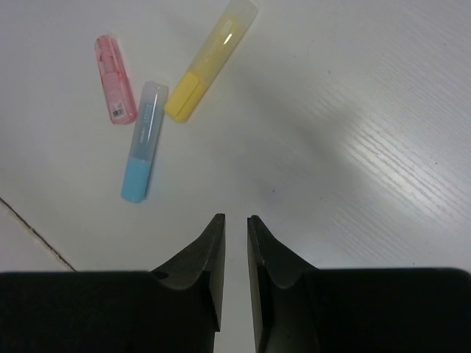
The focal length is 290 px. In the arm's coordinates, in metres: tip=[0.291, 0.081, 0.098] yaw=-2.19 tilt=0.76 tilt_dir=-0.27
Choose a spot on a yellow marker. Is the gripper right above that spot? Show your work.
Yellow marker: pixel (239, 14)
Where the gripper would land: (276, 186)
Gap right in the image ≈ -0.031 m
Gap up in the image ≈ 0.144 m
Image right, in the arm's axes = (cos(yaw), sin(yaw)) = (cos(-2.19), sin(-2.19)) = (-0.580, -0.814)
Image up, in the arm's axes = (-sin(yaw), cos(yaw)) = (0.814, -0.580)
Move = gap right × image right + gap up × image up = -0.031 × (-0.580, -0.814) + 0.144 × (0.814, -0.580) = (0.135, -0.058) m
Goal = tip + move = (0.291, 0.081) + (0.135, -0.058) = (0.426, 0.023) m
Distance to move = √(0.135² + (-0.058)²) = 0.147 m
Lined up (within 0.02 m)? 0.147 ≥ 0.02, so no
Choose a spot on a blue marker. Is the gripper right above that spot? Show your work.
Blue marker: pixel (152, 98)
Where the gripper would land: (276, 186)
Gap right in the image ≈ -0.115 m
Gap up in the image ≈ 0.079 m
Image right, in the arm's axes = (cos(yaw), sin(yaw)) = (cos(-2.19), sin(-2.19)) = (-0.580, -0.814)
Image up, in the arm's axes = (-sin(yaw), cos(yaw)) = (0.814, -0.580)
Move = gap right × image right + gap up × image up = -0.115 × (-0.580, -0.814) + 0.079 × (0.814, -0.580) = (0.131, 0.048) m
Goal = tip + move = (0.291, 0.081) + (0.131, 0.048) = (0.422, 0.129) m
Distance to move = √(0.131² + 0.048²) = 0.140 m
Lined up (within 0.02 m)? 0.140 ≥ 0.02, so no
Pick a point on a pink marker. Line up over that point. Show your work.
Pink marker: pixel (115, 80)
Where the gripper would land: (276, 186)
Gap right in the image ≈ -0.154 m
Gap up in the image ≈ 0.097 m
Image right, in the arm's axes = (cos(yaw), sin(yaw)) = (cos(-2.19), sin(-2.19)) = (-0.580, -0.814)
Image up, in the arm's axes = (-sin(yaw), cos(yaw)) = (0.814, -0.580)
Move = gap right × image right + gap up × image up = -0.154 × (-0.580, -0.814) + 0.097 × (0.814, -0.580) = (0.168, 0.069) m
Goal = tip + move = (0.291, 0.081) + (0.168, 0.069) = (0.459, 0.150) m
Distance to move = √(0.168² + 0.069²) = 0.182 m
Lined up to begin with (within 0.02 m)? 0.182 ≥ 0.02, so no
